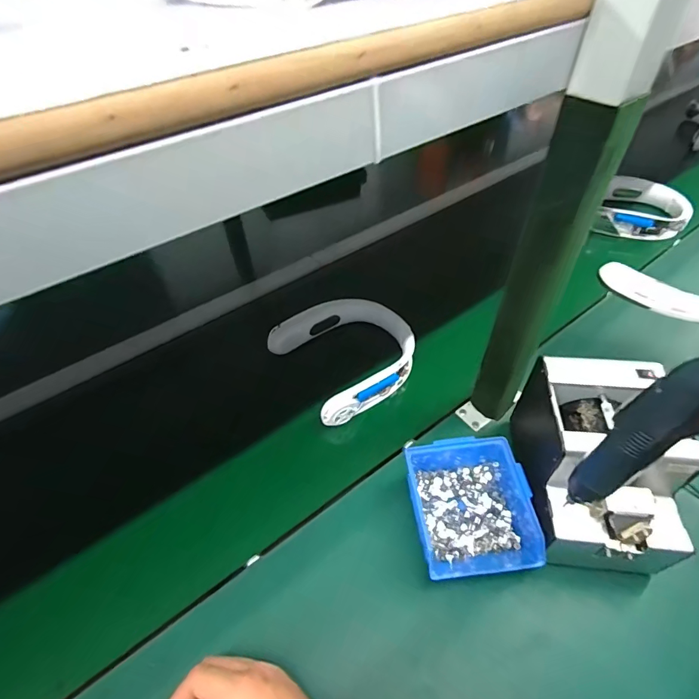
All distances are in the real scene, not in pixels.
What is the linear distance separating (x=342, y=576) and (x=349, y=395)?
0.224 metres

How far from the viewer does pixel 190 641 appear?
43.2 cm

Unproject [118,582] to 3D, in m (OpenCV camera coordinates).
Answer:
(-0.257, 0.259, 0.459)

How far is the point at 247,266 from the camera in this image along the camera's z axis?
132.4 cm

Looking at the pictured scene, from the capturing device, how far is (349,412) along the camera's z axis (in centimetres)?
58.4

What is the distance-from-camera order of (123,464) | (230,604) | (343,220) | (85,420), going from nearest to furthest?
(230,604)
(85,420)
(123,464)
(343,220)

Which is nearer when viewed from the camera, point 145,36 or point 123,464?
point 145,36

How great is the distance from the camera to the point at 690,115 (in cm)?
136.8

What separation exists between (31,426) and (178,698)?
1.761 ft

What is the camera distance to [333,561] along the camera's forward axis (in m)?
0.470

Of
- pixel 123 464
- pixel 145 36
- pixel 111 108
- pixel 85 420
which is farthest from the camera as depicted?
pixel 123 464

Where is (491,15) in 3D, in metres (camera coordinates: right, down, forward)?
(0.078, -0.183, 0.226)

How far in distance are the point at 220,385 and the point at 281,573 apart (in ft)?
1.750

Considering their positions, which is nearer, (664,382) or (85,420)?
(664,382)

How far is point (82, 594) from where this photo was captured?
0.453 metres

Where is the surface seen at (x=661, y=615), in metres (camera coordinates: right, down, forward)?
(0.323, 0.275, 0.428)

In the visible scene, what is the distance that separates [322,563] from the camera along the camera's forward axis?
0.469 meters

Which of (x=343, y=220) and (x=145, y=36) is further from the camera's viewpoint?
(x=343, y=220)

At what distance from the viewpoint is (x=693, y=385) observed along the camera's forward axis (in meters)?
0.243

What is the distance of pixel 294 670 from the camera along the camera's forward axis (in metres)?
0.411

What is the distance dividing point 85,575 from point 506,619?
0.460 m

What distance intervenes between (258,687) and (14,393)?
60.6 cm

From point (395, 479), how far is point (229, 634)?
243 millimetres
